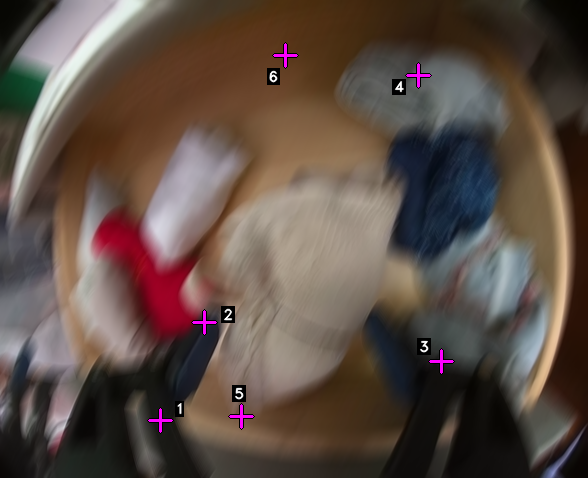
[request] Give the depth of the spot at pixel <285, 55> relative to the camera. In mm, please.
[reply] 161 mm.
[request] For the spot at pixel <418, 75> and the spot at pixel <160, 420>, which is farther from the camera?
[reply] The spot at pixel <418, 75>.
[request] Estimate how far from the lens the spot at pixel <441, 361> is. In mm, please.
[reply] 62 mm.
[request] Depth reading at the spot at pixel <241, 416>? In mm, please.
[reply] 118 mm.
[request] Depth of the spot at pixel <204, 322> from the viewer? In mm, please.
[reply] 88 mm.
